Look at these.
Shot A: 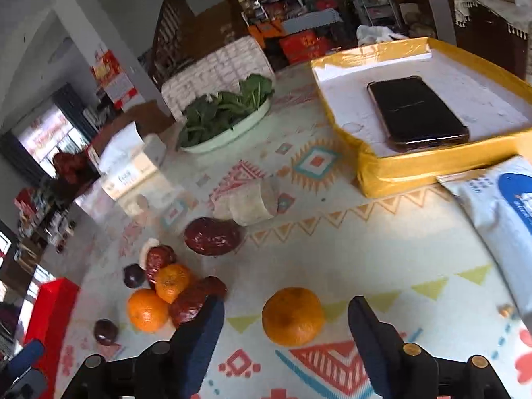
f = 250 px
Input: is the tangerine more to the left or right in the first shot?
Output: left
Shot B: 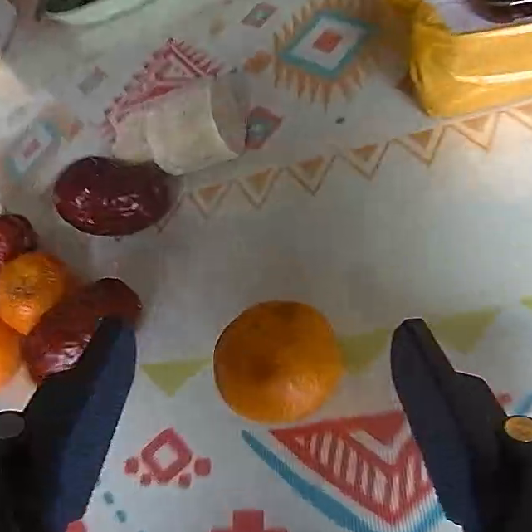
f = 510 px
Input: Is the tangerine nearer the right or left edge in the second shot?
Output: left
